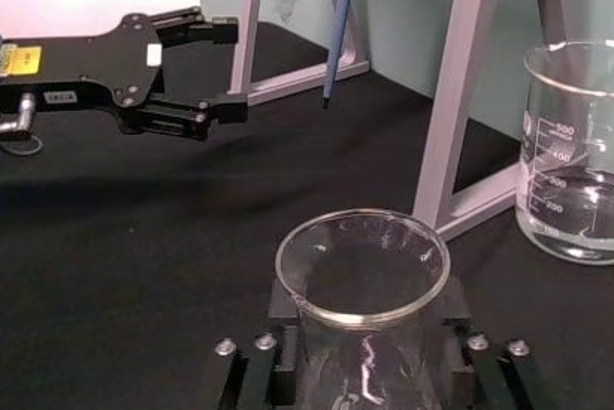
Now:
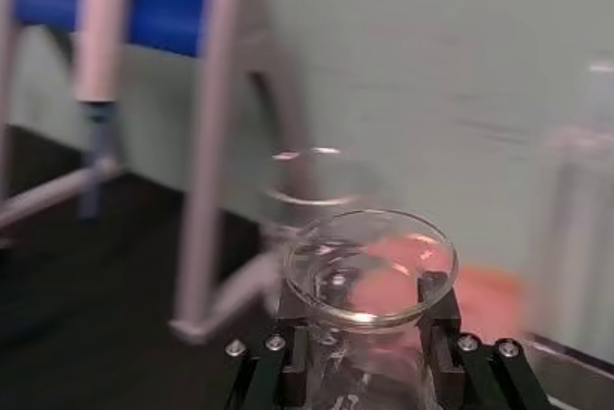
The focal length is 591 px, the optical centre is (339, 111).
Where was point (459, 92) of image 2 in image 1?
out of view
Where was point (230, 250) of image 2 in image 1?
[474, 157]
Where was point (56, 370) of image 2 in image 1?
hidden
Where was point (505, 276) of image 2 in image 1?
out of view
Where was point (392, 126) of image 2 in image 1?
out of view
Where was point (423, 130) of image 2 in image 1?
out of view
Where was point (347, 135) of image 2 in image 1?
out of view
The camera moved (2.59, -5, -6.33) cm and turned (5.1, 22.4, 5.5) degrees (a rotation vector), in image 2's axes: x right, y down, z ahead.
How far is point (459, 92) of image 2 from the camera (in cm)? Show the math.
Same point in image 1: out of view, so can't triangulate
Depth ~ 43.5 cm
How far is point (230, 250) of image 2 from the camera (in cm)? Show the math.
Same point in image 1: (474, 157)
Lens distortion: small
Corrected for the turn = (474, 157) rotated by (-5.1, -22.4, -5.5) degrees = (247, 208)
Shift in y = 208 - 250 = -42 px
Pixels from centre = 208 - 111 = 97 px
Depth = (focal length * move down - pixels from centre * move ahead) / shift = (591 * (-5) - 97 * (-6.33)) / (-42) = (-2955 - (-614.01)) / (-42) = -2340.99 / (-42) = 55.7 cm
